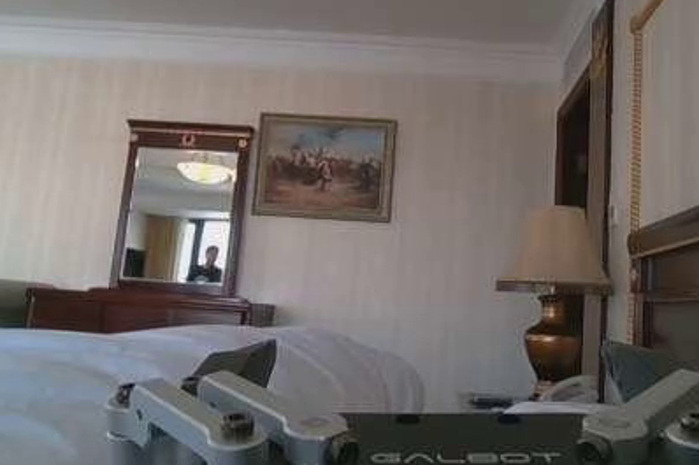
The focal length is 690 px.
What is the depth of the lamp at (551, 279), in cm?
249.0
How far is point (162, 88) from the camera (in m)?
4.080
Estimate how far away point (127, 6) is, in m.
3.856
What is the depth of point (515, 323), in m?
3.774
